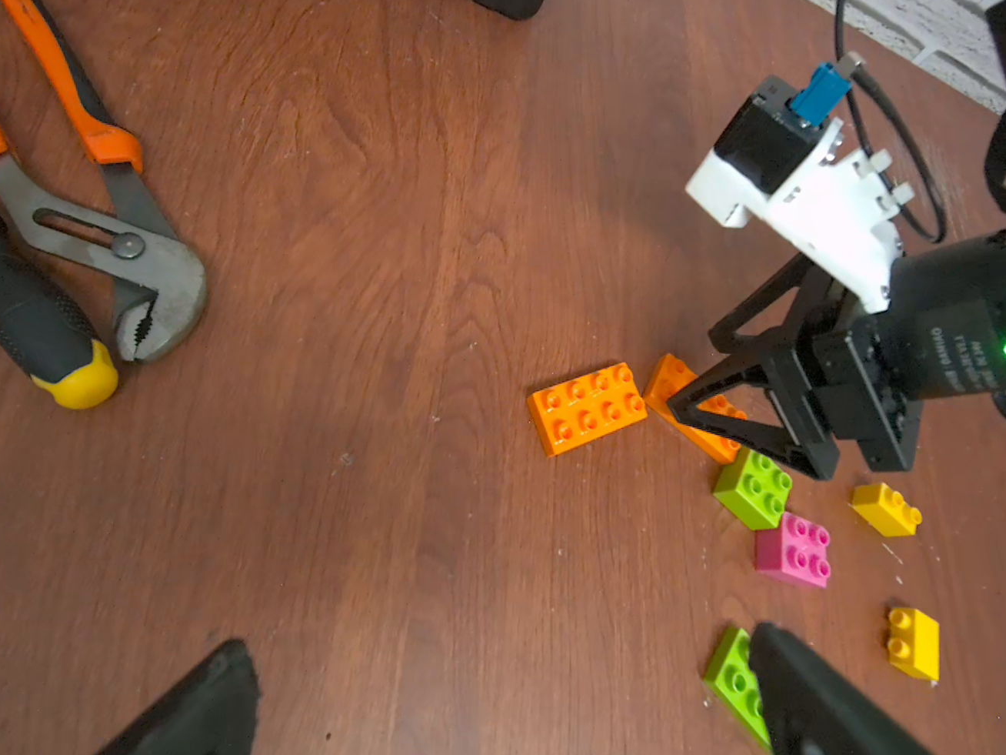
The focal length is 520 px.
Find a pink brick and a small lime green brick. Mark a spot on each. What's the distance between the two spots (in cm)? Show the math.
Pink brick: pixel (791, 546), depth ≈ 29.2 cm
Small lime green brick: pixel (750, 489), depth ≈ 29.1 cm
Difference in the image plane ≈ 3.9 cm
Depth difference = 29.2 - 29.1 = 0.1 cm
Straight-line distance = √(difference in the image plane² + depth difference²) = √(3.9² + 0.1²) = 3.9 cm
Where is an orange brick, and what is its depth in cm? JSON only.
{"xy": [591, 405], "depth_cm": 28.4}
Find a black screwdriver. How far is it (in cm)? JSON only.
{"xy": [38, 322], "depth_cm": 18.9}
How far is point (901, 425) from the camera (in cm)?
22.7
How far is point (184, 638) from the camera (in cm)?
19.6
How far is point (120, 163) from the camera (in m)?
0.23
